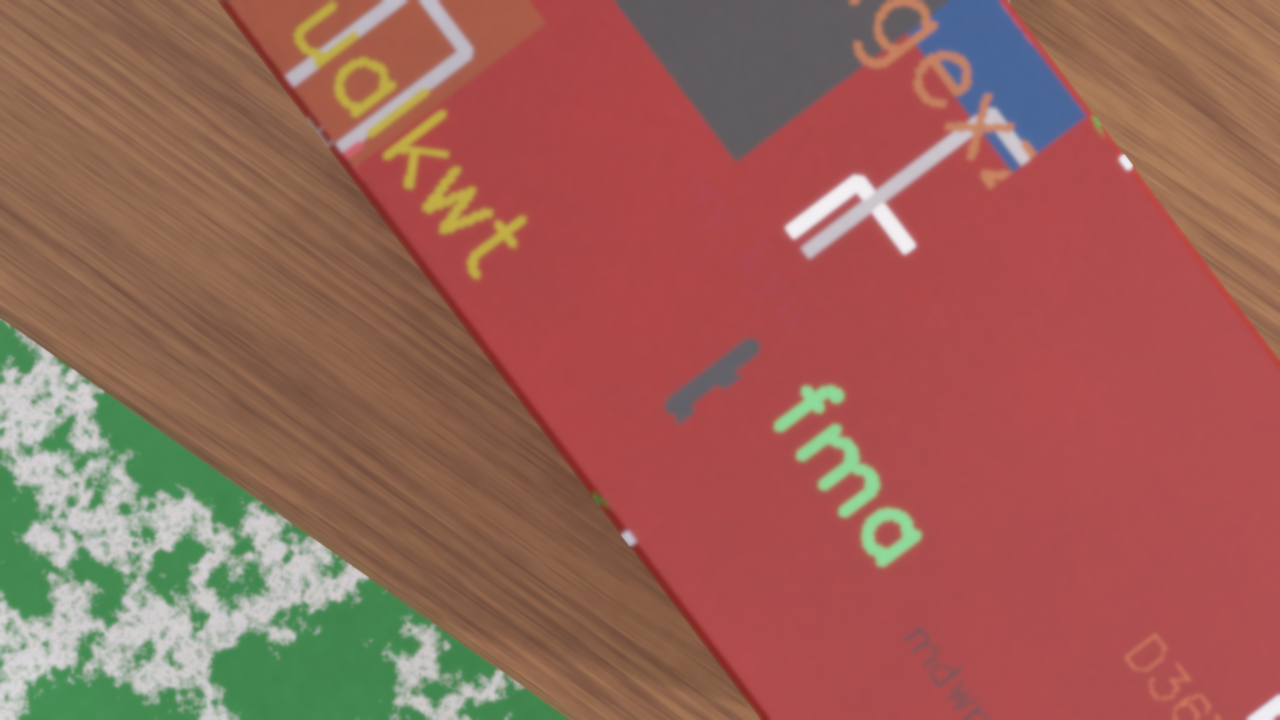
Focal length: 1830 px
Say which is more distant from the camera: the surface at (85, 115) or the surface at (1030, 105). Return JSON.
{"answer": "surface at (85, 115)"}
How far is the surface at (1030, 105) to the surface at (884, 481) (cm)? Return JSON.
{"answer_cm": 4}
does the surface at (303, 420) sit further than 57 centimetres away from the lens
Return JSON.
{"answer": false}
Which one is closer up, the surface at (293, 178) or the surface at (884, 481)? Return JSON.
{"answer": "surface at (884, 481)"}
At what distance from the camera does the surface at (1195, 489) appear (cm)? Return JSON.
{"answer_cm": 17}
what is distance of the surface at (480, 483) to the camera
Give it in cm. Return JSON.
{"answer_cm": 38}
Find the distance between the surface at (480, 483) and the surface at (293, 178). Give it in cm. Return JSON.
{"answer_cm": 7}
